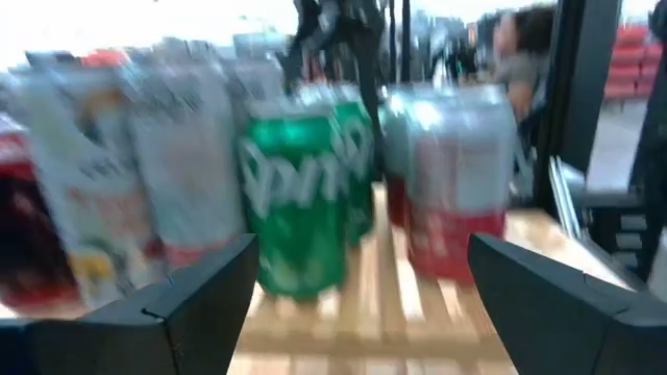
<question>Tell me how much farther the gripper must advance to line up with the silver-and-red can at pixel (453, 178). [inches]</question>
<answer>3.7in.</answer>
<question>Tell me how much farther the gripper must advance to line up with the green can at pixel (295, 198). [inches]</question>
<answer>3.2in.</answer>
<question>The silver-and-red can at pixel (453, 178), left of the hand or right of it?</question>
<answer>Right.</answer>
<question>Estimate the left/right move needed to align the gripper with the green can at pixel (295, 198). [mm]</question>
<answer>Left by 33mm.</answer>
